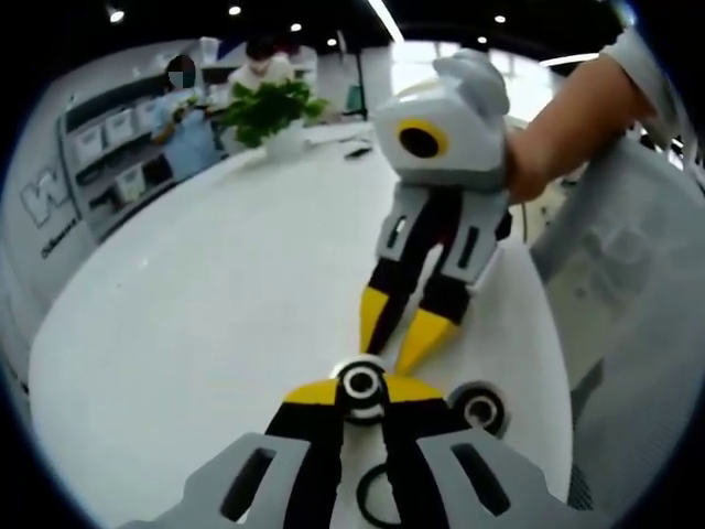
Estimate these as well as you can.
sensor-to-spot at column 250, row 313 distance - 7.6 inches.
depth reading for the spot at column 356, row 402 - 4.5 inches.
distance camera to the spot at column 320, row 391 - 3.7 inches.
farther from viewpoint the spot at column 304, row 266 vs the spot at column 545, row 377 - The spot at column 304, row 266.
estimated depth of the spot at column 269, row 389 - 5.4 inches.
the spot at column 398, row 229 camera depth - 6.5 inches.
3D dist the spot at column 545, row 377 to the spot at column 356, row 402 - 5.4 inches.
